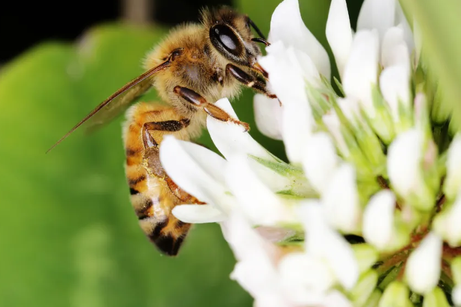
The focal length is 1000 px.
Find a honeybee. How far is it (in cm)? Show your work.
Position in the image: (182, 109)
Endpoints: (139, 222), (226, 6)
Size in the image = √((226 - 139)² + (222 - 6)²) = 233 px
Real size ≈ 1.1 cm
Distance = focal length × real size / size in the image = 1000 × 1.1 / 233 = 4.7 cm
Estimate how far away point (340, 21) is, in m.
0.04
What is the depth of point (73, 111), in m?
0.06
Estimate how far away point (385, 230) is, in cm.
3.9
